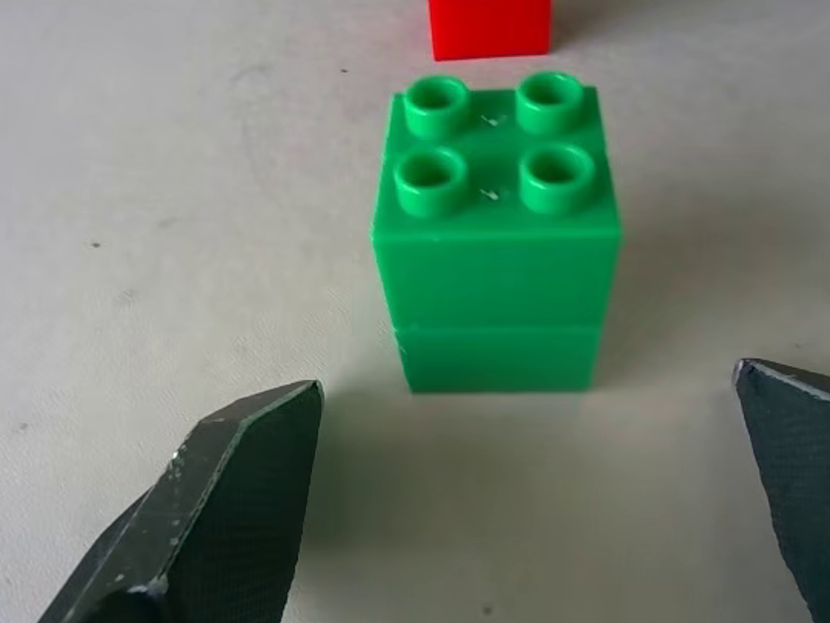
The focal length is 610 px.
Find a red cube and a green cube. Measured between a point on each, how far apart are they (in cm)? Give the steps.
Red cube: at (489, 22), depth ≈ 14.6 cm
Green cube: at (495, 240), depth ≈ 7.5 cm
Gap in the image plane ≈ 6.8 cm
Depth gap = 14.6 - 7.5 = 7.1 cm
Total distance = sqrt(gap in the image plane^2 + depth gap^2) = sqrt(6.8^2 + 7.1^2) = 9.8 cm
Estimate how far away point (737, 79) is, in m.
0.144
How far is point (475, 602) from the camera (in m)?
0.086
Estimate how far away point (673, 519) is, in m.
0.091
